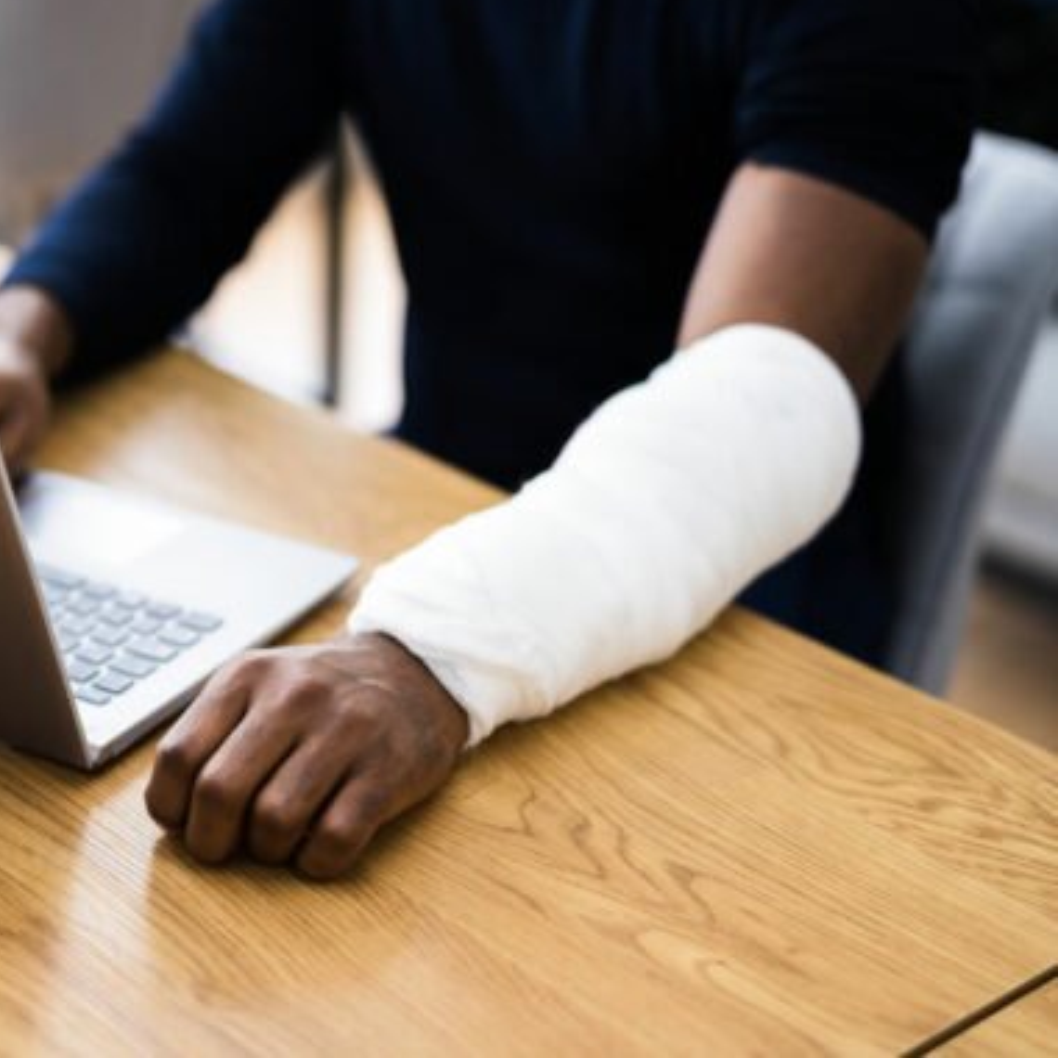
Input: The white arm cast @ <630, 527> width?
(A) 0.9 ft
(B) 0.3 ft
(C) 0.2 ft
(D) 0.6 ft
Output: B
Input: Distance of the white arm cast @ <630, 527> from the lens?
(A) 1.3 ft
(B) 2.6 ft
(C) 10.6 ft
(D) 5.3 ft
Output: D
